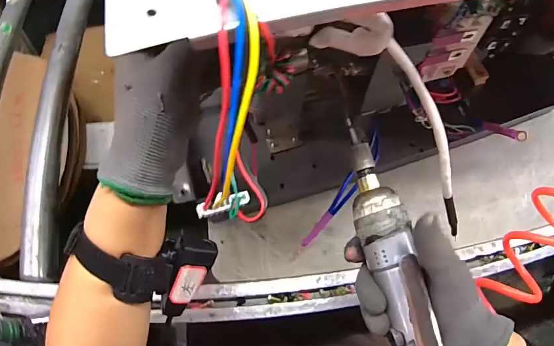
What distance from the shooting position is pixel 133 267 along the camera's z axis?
0.256m

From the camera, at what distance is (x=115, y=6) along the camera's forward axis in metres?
0.176

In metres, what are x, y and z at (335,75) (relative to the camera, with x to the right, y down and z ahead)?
(0.051, -0.085, 0.345)

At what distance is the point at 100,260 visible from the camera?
0.826 feet

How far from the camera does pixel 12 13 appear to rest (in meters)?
0.576

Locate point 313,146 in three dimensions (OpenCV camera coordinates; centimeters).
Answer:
(4.2, -3.0, 46.8)

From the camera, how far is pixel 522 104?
469 millimetres

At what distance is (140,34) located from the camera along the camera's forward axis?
0.169 metres

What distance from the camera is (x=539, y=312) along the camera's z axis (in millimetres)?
1138

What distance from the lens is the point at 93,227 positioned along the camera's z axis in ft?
0.814

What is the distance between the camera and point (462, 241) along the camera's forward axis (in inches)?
16.96

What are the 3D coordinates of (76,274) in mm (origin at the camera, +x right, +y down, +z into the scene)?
(-137, 73, 247)
